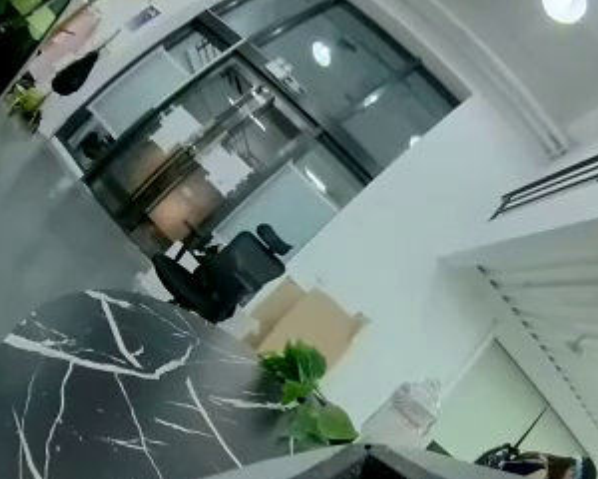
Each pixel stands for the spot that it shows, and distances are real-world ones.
Judging from the image, how far is the spot at (353, 314) from the spot at (230, 306)?
Roughly 146cm
Given the spot at (230, 306) and the spot at (467, 220), return the one closer to the camera.
The spot at (230, 306)
The spot at (154, 122) vs the spot at (353, 314), which is nearer the lens?
The spot at (353, 314)
Give me the range from the camera to the spot at (296, 328).
Roughly 290cm
Give me the depth of the spot at (425, 252).
Roughly 319cm
Report the depth value at the spot at (513, 268).
Roughly 263cm
